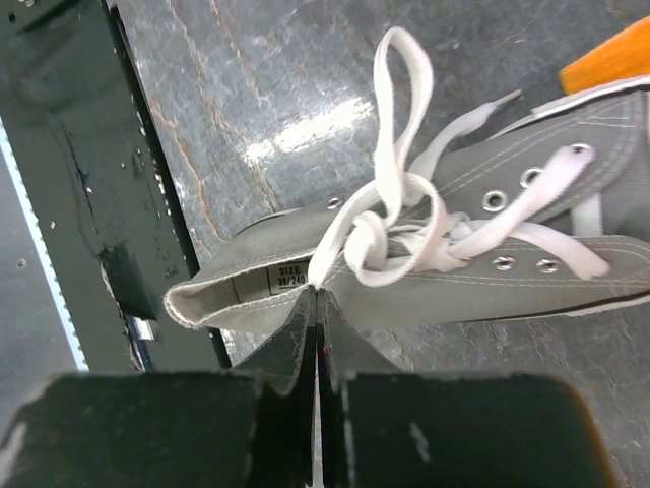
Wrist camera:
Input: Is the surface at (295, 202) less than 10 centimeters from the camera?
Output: no
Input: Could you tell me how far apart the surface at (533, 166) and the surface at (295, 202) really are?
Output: Approximately 125 millimeters.
